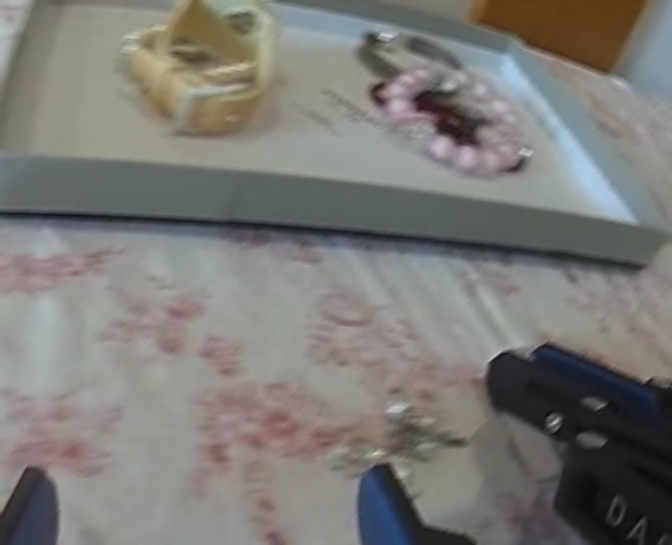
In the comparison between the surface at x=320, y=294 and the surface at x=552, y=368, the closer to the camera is the surface at x=552, y=368.
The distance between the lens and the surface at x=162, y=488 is 145 mm.
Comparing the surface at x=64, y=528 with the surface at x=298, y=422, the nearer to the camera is the surface at x=64, y=528.
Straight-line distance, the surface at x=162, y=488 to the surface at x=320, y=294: 87 mm.
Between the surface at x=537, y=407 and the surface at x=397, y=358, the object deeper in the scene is the surface at x=397, y=358.
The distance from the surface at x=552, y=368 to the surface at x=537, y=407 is 14 mm.
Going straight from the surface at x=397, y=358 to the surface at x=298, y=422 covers 44 mm.
